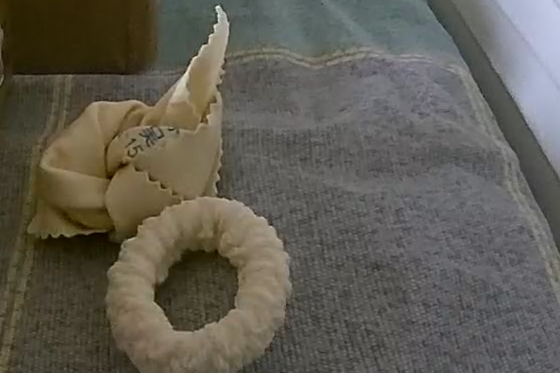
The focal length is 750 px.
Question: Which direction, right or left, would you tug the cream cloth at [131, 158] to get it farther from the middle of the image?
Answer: Left

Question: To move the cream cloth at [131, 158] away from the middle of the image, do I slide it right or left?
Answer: Left

